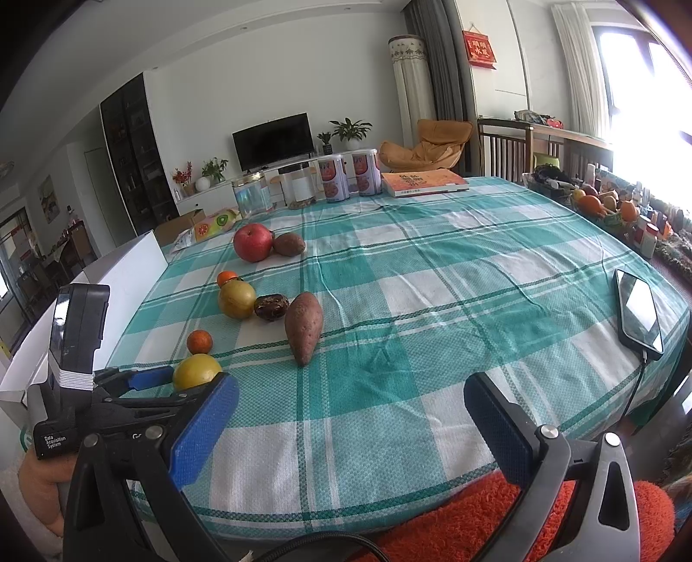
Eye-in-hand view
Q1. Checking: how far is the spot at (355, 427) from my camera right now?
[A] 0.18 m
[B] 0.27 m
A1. A

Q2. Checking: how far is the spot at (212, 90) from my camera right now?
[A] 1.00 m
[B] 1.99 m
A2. B

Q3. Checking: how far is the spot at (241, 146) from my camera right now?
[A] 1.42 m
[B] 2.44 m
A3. B

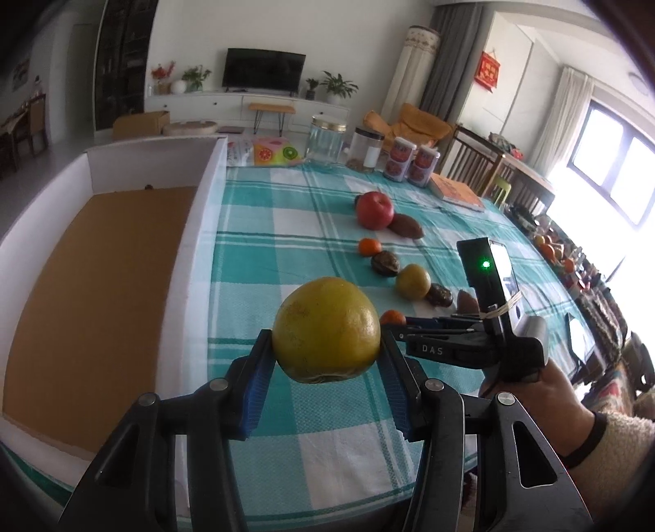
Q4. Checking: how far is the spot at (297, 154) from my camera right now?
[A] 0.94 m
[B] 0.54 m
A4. B

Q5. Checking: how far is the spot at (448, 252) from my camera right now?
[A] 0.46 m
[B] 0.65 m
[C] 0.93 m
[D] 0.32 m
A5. A

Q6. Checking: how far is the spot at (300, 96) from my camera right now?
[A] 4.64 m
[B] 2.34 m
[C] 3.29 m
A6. B

